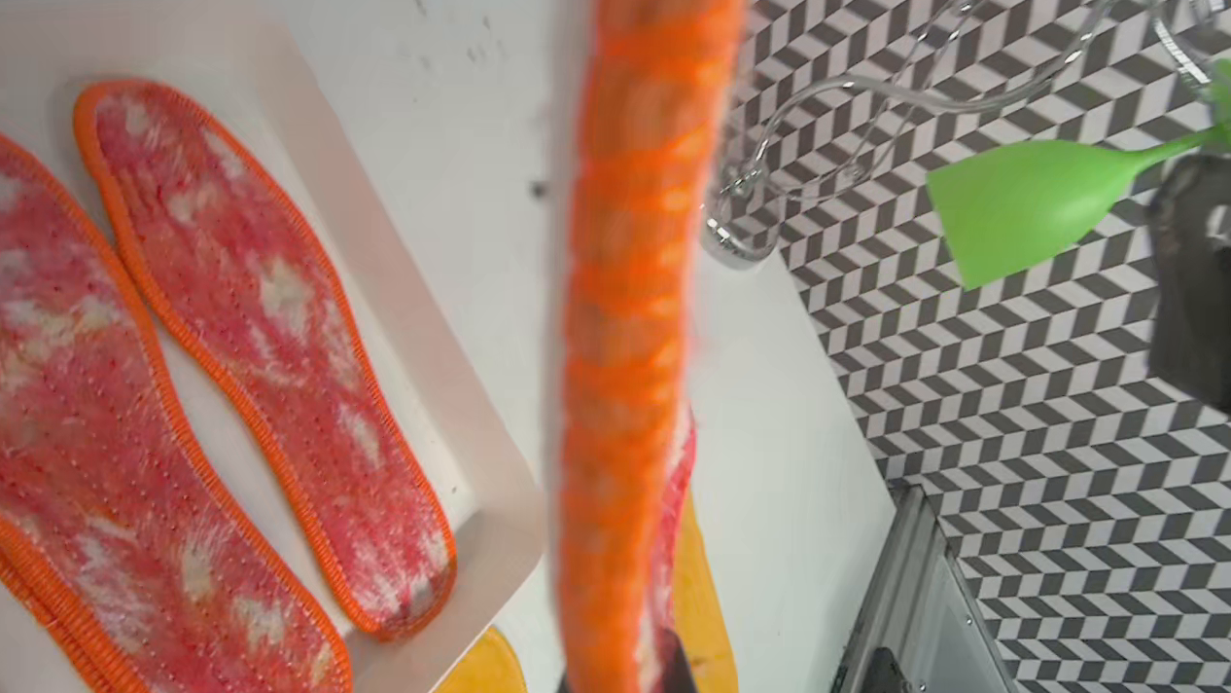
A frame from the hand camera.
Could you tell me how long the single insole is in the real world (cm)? 25.4 cm
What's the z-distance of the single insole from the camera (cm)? 27.8 cm
